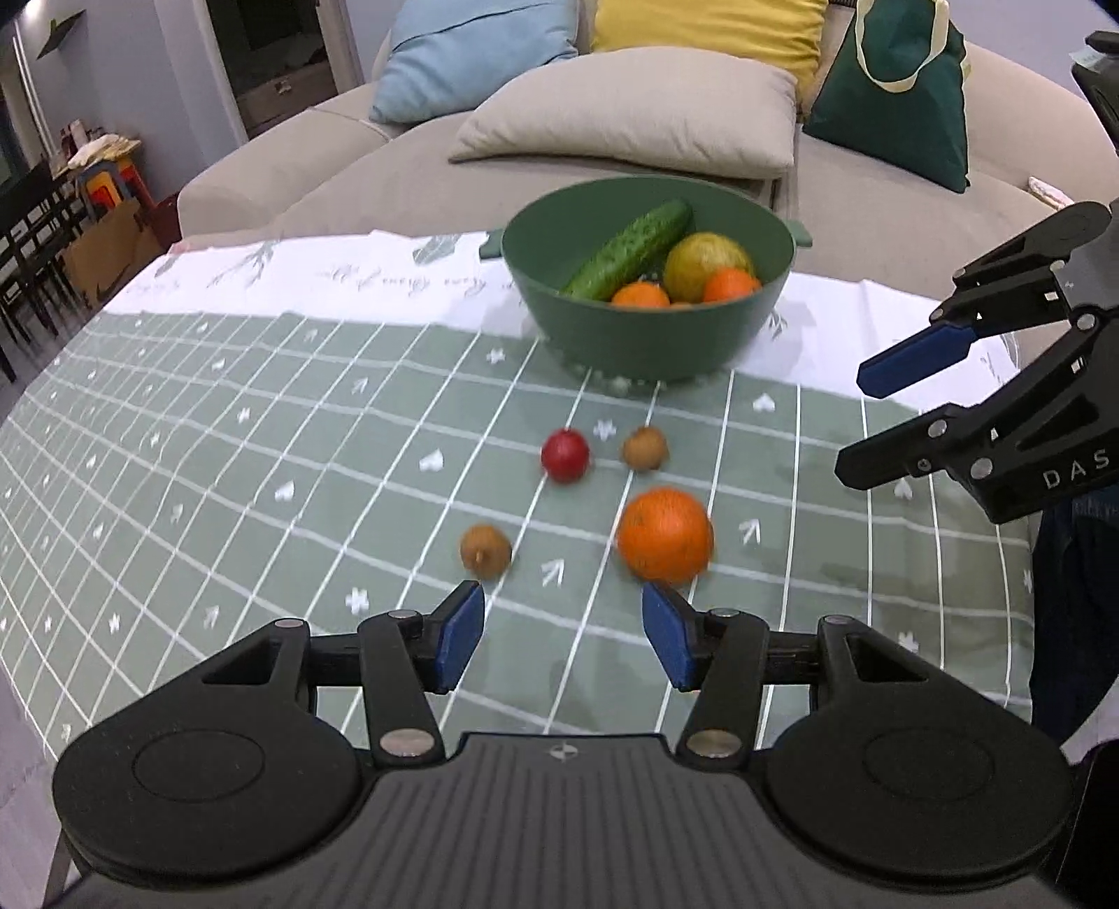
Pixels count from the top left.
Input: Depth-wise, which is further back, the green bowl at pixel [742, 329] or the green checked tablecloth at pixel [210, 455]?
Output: green checked tablecloth
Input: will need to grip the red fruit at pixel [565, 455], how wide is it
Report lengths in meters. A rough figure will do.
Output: 0.03
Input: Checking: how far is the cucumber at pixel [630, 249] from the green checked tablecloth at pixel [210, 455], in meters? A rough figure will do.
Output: 0.36
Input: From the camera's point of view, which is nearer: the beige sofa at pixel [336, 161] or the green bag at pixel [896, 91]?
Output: green bag
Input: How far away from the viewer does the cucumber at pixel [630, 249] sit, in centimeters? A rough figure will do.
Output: 35
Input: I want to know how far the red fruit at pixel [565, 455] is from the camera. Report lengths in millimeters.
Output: 283
